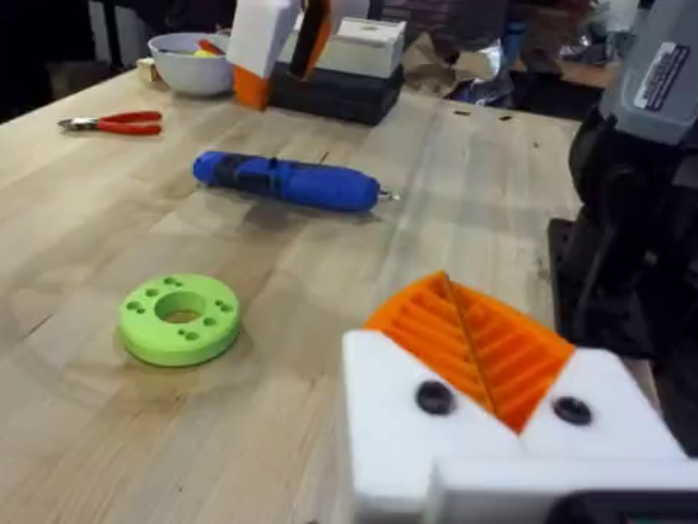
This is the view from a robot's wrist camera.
which farther the spot at pixel x=218, y=370 or the spot at pixel x=108, y=268: The spot at pixel x=108, y=268.
distance camera to the spot at pixel x=621, y=105: 40.0 centimeters.
Euclidean the spot at pixel x=18, y=275–the spot at pixel x=621, y=105: 49.5 centimeters.
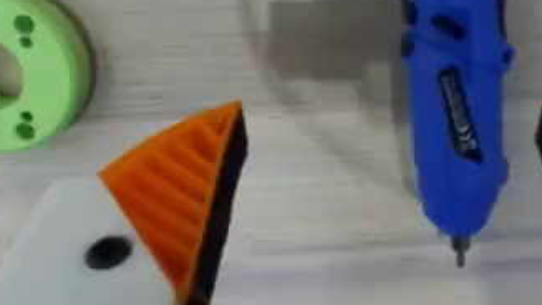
distance camera to the spot at pixel x=307, y=136: 34.3 centimeters.
Euclidean the spot at pixel x=511, y=113–the spot at pixel x=390, y=100: 6.8 centimeters.
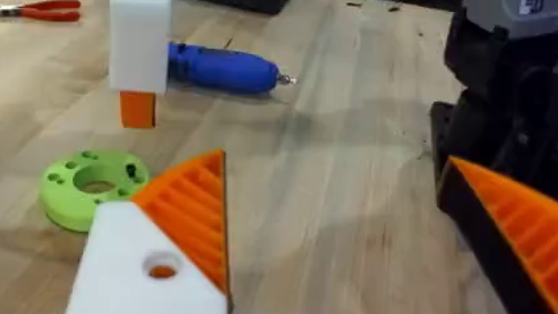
distance camera to the spot at pixel x=416, y=36: 80.0 centimeters.
Euclidean the spot at pixel x=242, y=144–the spot at pixel x=416, y=36: 44.3 centimeters.
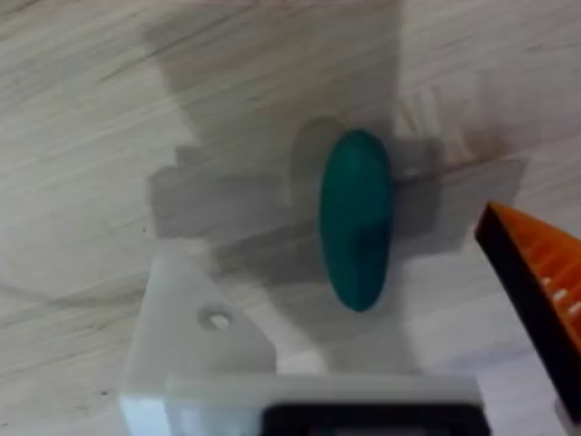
distance camera to the spot at pixel x=481, y=371: 28.1 centimeters.
Euclidean the spot at pixel x=310, y=200–the spot at pixel x=481, y=371: 16.9 centimeters.
